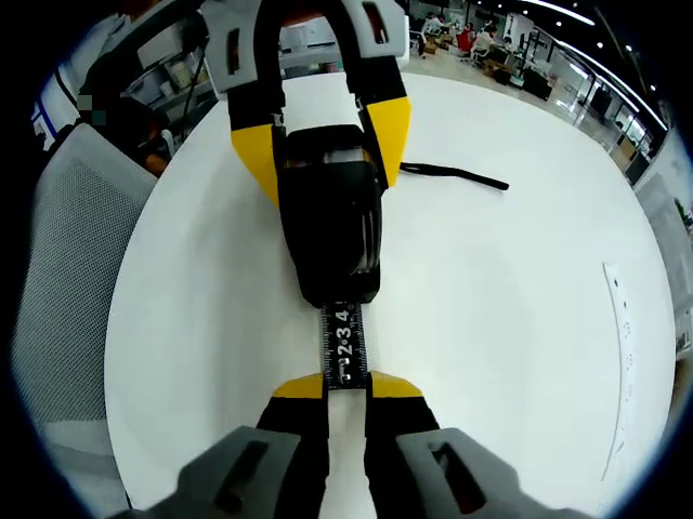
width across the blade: 2 cm.
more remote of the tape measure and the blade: The blade.
